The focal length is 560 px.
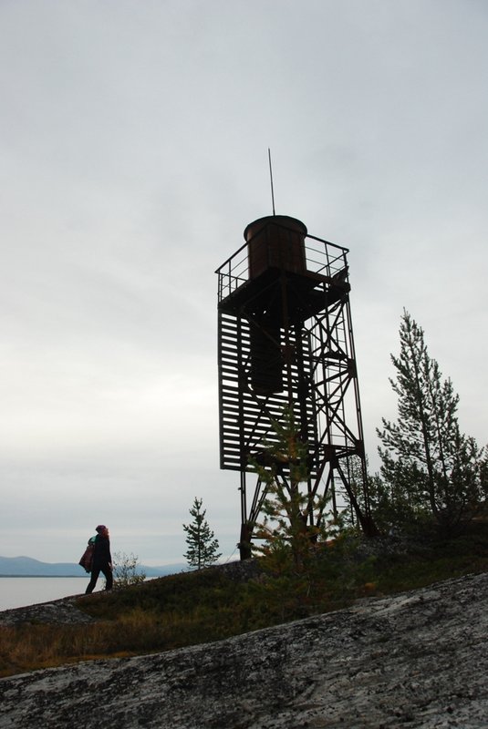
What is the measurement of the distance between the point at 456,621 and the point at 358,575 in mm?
6731

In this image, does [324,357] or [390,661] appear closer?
[390,661]

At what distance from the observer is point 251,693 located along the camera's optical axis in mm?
4930

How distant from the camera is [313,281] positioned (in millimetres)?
24953

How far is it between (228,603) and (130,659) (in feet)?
32.3

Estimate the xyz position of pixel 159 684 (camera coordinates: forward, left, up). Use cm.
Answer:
(552, 83, -315)

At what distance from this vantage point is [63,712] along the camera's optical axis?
213 inches

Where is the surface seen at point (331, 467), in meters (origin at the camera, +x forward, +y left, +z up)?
(22.66, -3.53, -4.18)

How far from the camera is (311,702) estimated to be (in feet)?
14.8

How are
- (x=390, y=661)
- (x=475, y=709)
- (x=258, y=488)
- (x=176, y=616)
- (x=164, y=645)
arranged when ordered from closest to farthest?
1. (x=475, y=709)
2. (x=390, y=661)
3. (x=164, y=645)
4. (x=176, y=616)
5. (x=258, y=488)

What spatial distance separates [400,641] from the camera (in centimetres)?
532

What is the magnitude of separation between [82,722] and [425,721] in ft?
10.3

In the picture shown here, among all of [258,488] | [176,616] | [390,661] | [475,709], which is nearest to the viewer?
[475,709]

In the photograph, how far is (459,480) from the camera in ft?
69.8

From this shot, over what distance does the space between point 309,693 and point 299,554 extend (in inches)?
292

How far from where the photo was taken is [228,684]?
5.20 metres

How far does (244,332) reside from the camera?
25922mm

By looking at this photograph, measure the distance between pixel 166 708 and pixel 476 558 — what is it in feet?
52.1

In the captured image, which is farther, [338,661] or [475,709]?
[338,661]

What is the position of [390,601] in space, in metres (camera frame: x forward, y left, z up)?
(6.69, -1.75, -2.83)

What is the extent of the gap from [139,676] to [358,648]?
2312 mm

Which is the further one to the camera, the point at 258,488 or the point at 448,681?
the point at 258,488

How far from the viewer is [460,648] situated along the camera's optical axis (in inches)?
189
